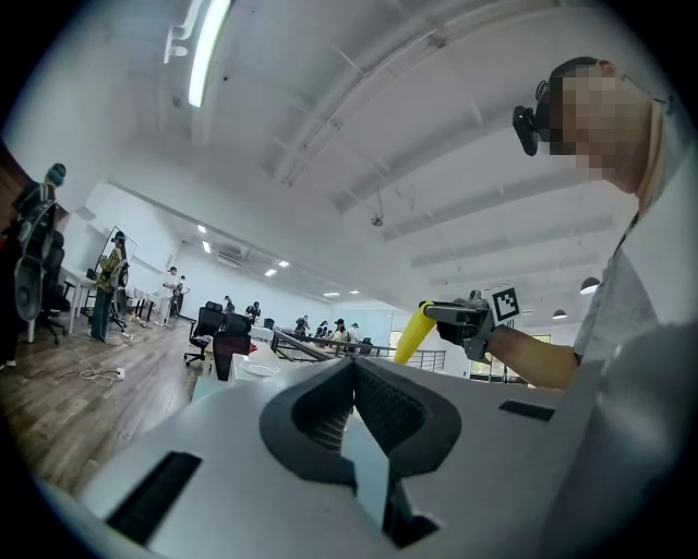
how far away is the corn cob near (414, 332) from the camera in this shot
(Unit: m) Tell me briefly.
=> The corn cob near (414, 332) lies at roughly 0.29m from the camera.
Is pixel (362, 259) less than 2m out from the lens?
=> no
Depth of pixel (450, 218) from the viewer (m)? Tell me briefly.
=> Pixel (450, 218) sits 2.84m from the camera.
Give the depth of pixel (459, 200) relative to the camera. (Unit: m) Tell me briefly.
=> The depth of pixel (459, 200) is 2.58m.
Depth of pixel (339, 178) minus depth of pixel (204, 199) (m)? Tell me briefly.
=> Pixel (339, 178) is farther from the camera than pixel (204, 199) by 0.85m.
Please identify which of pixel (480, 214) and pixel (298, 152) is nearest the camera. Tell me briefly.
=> Comparing pixel (480, 214) and pixel (298, 152), the smaller distance from the camera belongs to pixel (298, 152).
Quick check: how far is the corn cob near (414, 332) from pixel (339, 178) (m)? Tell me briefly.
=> Pixel (339, 178) lies at a distance from the corn cob near (414, 332) of about 2.92m.
